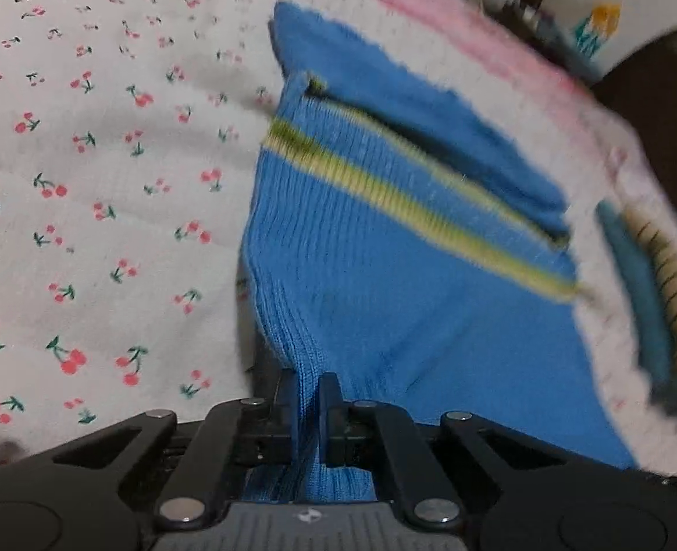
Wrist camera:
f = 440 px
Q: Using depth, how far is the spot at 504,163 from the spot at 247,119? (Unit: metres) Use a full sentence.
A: As the crow flies, the spot at 504,163 to the spot at 247,119 is 0.260 m.
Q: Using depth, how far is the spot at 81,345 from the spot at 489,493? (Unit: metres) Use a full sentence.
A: As the crow flies, the spot at 81,345 to the spot at 489,493 is 0.159 m.
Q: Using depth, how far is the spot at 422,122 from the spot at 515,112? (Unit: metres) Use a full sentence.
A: As the crow flies, the spot at 422,122 to the spot at 515,112 is 0.421 m.
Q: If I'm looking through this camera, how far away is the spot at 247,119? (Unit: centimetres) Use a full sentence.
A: The camera sees the spot at 247,119 at a depth of 26.5 cm.
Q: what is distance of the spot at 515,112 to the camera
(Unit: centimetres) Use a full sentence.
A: The camera sees the spot at 515,112 at a depth of 65.6 cm.
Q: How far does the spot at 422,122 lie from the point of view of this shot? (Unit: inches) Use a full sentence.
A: The camera is separated from the spot at 422,122 by 13.3 in.
